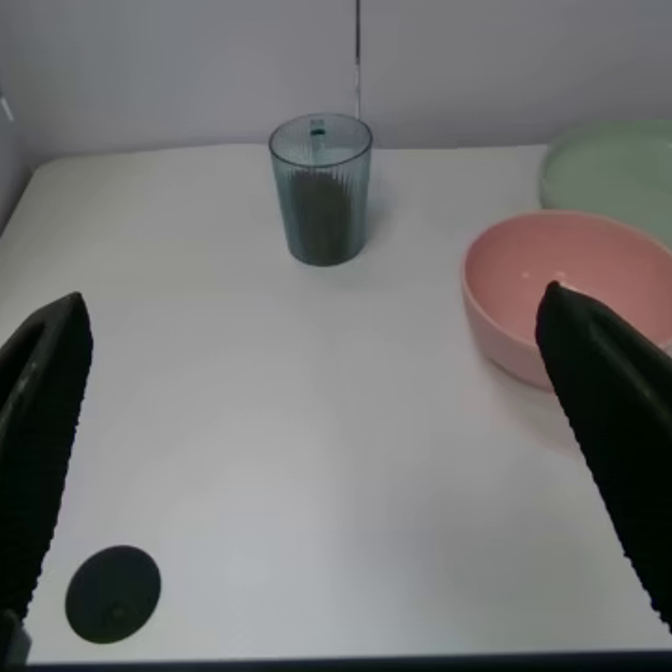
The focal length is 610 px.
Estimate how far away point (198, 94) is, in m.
0.685
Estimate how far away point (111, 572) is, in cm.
37.4
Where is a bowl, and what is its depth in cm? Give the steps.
Location: (566, 245)
Edges: (472, 325), (671, 252)
Size in the image = √((671 - 472)² + (325 - 252)²) = 212 px
Physical size ≈ 15.2 cm
Distance from the camera = focal length × physical size / size in the image = 610 × 15.2 / 212 = 43.7 cm
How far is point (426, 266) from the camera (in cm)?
53.6
